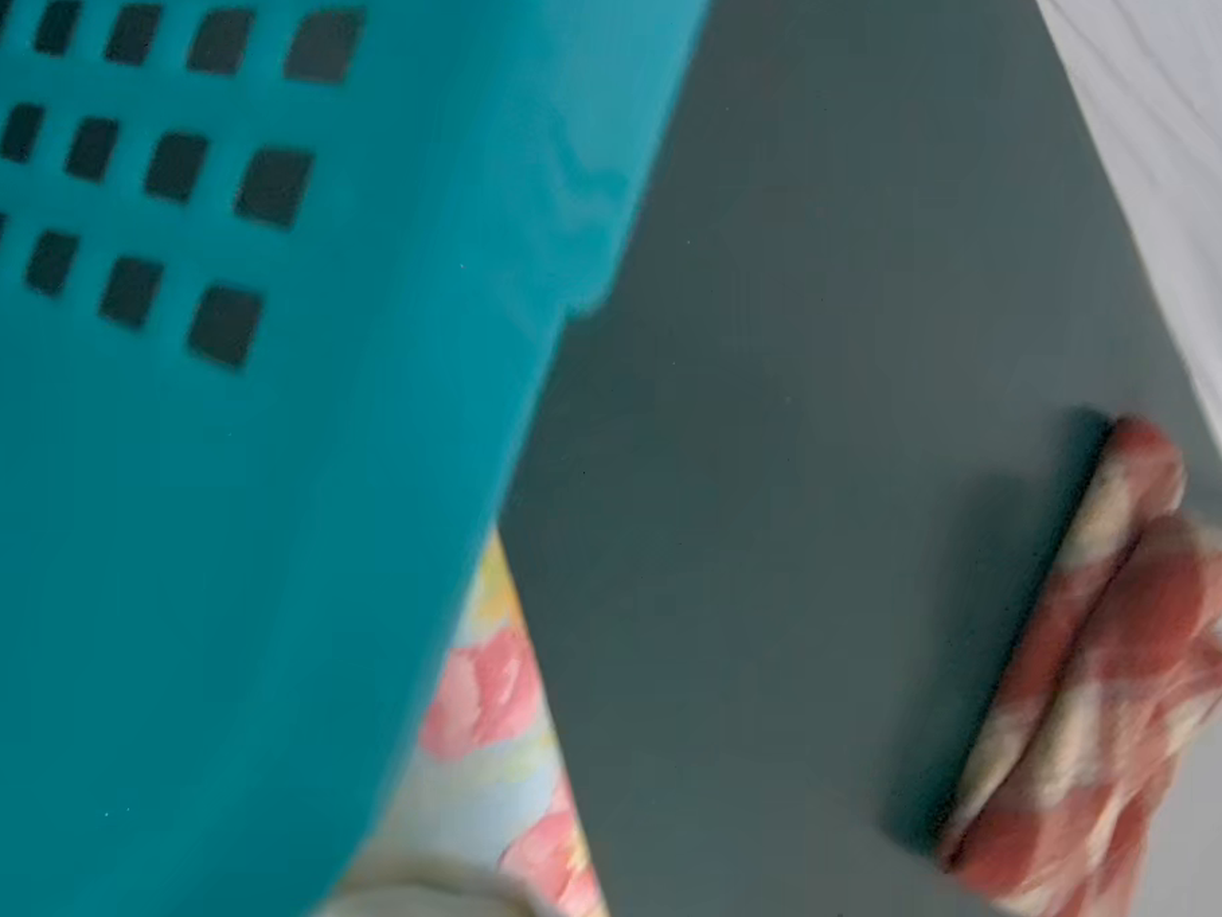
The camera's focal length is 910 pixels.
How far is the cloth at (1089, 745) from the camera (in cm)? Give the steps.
Physical span ~ 18.4 cm
Edges: (1014, 914), (1189, 521)
Apparent span = sqrt((1189 - 1014)**2 + (914 - 521)**2) = 430 px
Distance from the camera = focal length * physical span / apparent span = 910 * 18.4 / 430 = 38.9 cm
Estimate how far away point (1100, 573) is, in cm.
41.0
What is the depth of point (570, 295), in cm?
6.7
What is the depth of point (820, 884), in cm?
34.2
